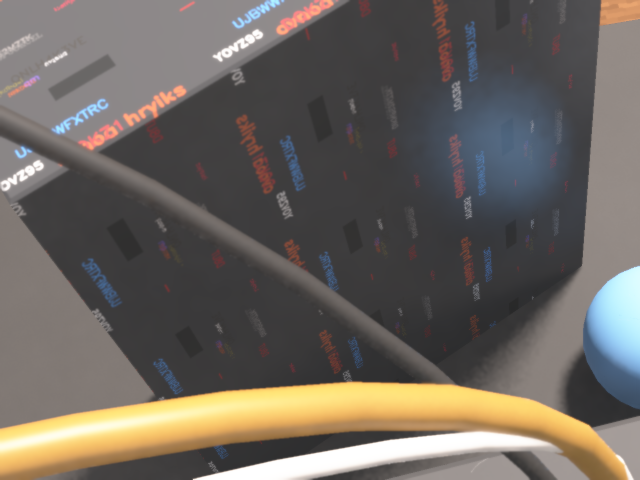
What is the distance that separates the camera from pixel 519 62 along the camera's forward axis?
291 mm

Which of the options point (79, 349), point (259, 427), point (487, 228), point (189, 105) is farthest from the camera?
point (79, 349)

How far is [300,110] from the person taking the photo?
25.4cm

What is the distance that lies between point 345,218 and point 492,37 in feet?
0.208

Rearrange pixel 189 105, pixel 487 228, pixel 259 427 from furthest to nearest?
pixel 487 228, pixel 189 105, pixel 259 427

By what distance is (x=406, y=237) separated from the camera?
0.324 m

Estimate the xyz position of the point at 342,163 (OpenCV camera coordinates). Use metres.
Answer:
(0.006, -0.020, 0.278)

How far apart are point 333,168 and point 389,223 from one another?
0.041 meters

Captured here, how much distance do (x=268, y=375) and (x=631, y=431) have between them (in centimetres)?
11.2

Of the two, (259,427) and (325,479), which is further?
(325,479)

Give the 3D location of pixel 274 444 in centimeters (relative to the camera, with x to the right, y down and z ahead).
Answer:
(-1.6, 7.2, 37.5)

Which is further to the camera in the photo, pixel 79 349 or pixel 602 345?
pixel 79 349

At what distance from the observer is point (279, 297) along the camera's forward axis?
308 millimetres

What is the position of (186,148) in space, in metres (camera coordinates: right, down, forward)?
(-0.030, -0.021, 0.241)

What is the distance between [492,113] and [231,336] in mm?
98

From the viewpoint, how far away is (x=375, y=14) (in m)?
0.244

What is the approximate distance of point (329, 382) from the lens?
36.4 centimetres

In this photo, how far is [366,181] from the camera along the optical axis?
29.0 centimetres

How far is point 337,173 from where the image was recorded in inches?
11.03

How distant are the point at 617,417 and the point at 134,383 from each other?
18.5 cm

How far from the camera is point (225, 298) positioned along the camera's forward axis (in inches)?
11.51

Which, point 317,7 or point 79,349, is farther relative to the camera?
point 79,349

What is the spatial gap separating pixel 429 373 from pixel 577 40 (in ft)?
0.396
